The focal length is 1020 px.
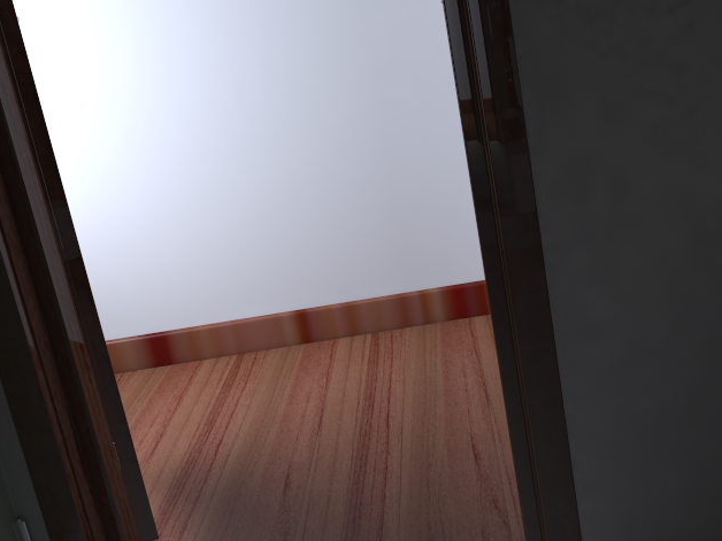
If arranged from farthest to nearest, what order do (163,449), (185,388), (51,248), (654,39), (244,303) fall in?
(244,303) → (185,388) → (163,449) → (51,248) → (654,39)

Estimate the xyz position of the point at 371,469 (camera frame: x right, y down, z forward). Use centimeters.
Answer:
(3, 45, 231)

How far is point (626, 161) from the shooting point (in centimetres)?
150

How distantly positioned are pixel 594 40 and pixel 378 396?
1.45 m

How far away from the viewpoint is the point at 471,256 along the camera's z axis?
3.18 meters

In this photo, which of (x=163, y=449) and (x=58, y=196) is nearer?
(x=58, y=196)

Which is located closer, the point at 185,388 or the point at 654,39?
the point at 654,39

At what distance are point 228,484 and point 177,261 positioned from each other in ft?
3.41

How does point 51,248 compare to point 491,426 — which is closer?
point 51,248

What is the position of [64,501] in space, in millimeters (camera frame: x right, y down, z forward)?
(-479, 376, 1697)

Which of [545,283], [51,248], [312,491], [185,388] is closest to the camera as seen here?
[545,283]

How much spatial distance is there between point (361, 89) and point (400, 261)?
54 cm

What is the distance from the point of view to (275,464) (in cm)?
243

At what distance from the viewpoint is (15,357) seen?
1.63m

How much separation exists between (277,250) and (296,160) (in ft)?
0.96

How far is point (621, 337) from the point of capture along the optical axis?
1.57 meters

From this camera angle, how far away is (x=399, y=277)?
3213 millimetres

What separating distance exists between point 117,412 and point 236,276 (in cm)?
142

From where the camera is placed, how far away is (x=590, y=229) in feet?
5.02

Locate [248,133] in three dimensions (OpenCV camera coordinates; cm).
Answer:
(-33, -41, 312)

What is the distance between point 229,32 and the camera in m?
3.04

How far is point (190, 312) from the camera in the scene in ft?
10.8

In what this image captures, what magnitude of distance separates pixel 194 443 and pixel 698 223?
61.2 inches
